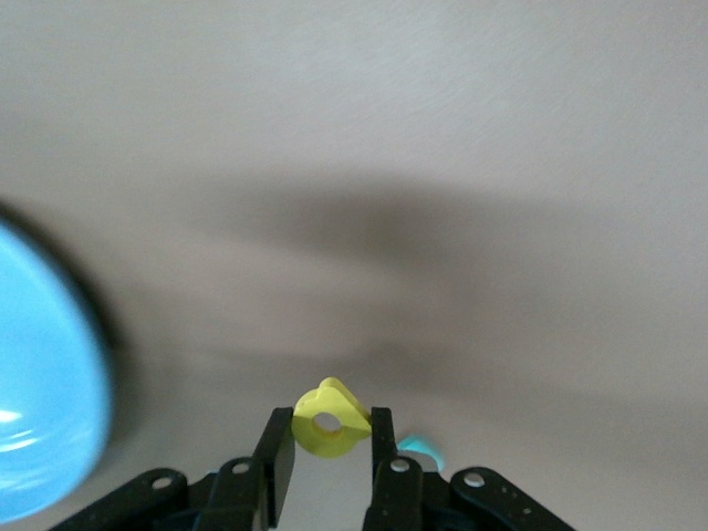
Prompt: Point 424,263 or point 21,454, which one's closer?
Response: point 424,263

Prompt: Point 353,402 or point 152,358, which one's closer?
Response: point 353,402

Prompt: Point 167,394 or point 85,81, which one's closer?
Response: point 85,81

